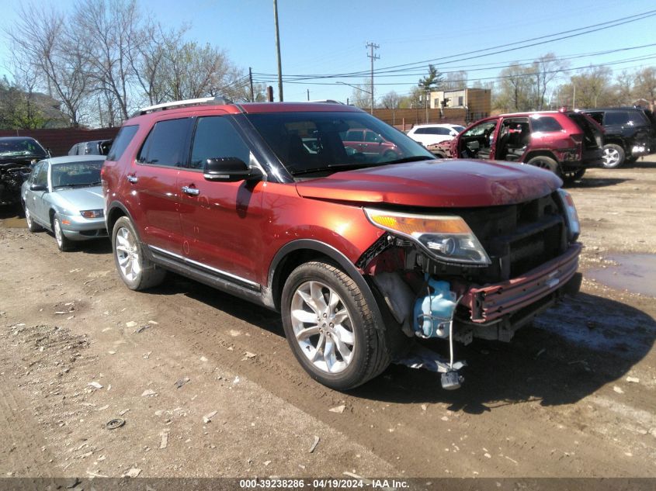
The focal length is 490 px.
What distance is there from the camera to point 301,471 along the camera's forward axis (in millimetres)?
2605

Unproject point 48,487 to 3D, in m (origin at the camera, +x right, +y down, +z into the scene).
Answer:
(-1.48, 1.28, 2.58)

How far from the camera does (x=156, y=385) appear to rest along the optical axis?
357cm

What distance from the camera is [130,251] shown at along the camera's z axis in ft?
18.6

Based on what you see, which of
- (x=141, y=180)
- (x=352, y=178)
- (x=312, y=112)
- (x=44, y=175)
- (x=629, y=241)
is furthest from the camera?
(x=44, y=175)

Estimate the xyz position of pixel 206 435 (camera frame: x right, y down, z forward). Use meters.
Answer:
(-0.74, 1.15, 2.95)

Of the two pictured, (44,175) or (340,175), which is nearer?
(340,175)

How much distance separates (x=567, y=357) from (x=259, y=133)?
288 centimetres

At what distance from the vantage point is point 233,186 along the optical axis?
382 centimetres

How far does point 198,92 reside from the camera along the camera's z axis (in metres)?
35.8

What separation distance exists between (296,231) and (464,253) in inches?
44.1

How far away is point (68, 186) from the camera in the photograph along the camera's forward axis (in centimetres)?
865

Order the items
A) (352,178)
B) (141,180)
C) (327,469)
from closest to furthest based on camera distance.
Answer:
(327,469) → (352,178) → (141,180)

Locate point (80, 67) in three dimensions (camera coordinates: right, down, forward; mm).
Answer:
(-16431, -11795, 32406)

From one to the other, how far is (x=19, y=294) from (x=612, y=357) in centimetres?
630

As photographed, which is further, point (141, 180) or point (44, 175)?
point (44, 175)

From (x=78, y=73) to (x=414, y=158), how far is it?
115 ft

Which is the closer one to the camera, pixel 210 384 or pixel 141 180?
pixel 210 384

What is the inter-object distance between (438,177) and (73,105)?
122 feet

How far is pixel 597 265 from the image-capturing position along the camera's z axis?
19.2 ft

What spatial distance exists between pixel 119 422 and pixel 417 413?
1.90 metres

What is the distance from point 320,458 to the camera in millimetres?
2701

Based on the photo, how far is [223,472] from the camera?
2.62m
